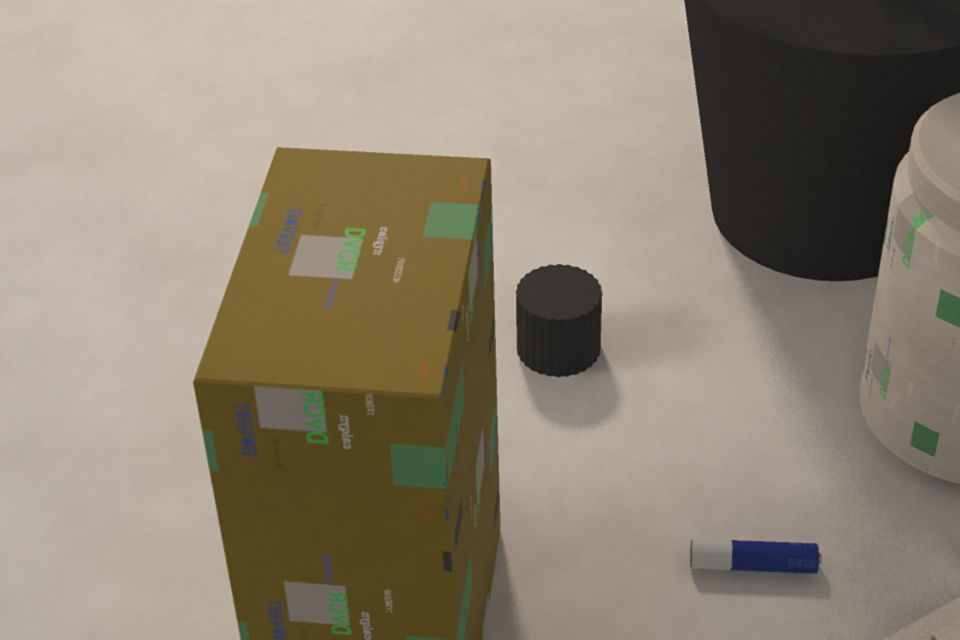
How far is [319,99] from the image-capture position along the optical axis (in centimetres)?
83.6

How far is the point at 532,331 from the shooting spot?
2.218ft

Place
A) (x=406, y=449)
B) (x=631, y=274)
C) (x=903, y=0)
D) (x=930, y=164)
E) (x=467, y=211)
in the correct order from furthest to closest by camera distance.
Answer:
(x=631, y=274) > (x=903, y=0) > (x=930, y=164) > (x=467, y=211) > (x=406, y=449)

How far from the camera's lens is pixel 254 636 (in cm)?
51.7

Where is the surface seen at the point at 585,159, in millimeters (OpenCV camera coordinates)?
(48, -73, 795)

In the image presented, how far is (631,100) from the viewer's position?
829 mm

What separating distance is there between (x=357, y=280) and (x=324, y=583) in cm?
8.9

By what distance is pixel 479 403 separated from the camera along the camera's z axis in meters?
0.529

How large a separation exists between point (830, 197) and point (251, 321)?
0.994ft

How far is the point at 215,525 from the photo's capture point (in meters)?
0.633

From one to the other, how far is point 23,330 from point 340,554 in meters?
0.279

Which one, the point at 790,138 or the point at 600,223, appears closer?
the point at 790,138

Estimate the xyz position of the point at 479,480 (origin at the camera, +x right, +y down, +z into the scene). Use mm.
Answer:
(0, 50, 544)

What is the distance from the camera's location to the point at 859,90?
2.108 feet

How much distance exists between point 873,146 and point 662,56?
0.211 metres

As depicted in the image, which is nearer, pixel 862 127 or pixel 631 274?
pixel 862 127

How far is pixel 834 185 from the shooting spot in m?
0.682
